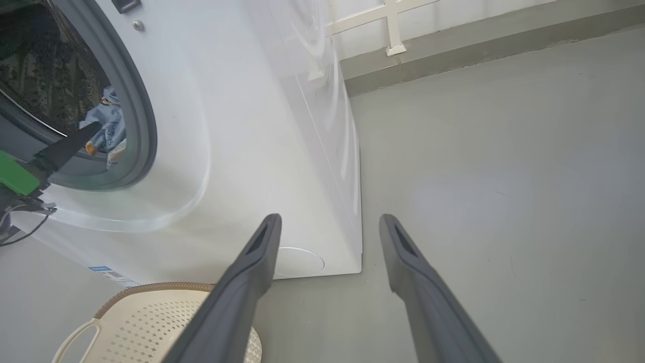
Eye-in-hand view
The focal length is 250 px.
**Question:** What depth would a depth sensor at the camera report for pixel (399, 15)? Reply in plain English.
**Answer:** In this image, the depth of pixel (399, 15) is roughly 83.3cm.

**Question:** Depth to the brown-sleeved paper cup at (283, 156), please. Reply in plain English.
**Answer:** There isn't a brown-sleeved paper cup in this view.

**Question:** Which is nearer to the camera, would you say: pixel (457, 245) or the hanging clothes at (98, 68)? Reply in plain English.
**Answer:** I'd need a view that shows the hanging clothes, and this one doesn't.

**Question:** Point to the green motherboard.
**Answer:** I'd need a view that shows the green motherboard, and this one doesn't.

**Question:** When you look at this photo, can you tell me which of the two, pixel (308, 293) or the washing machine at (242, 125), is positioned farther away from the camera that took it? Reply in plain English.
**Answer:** Of the two, pixel (308, 293) and the washing machine at (242, 125), the farther is pixel (308, 293).

